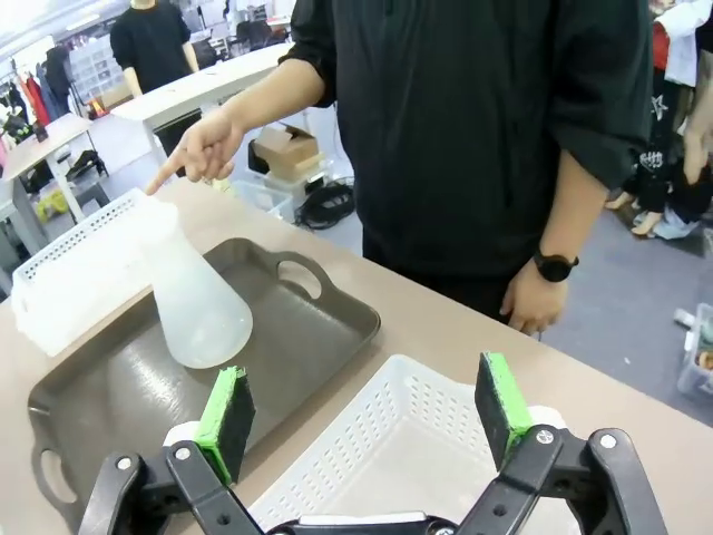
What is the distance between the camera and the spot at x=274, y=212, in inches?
82.1 in
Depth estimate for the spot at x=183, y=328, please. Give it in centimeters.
38.6 cm
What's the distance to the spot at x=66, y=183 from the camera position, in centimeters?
177.3 cm
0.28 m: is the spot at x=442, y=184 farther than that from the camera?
yes
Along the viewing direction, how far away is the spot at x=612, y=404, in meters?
0.323 m
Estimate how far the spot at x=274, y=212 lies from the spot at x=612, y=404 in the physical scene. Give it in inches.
76.7 in
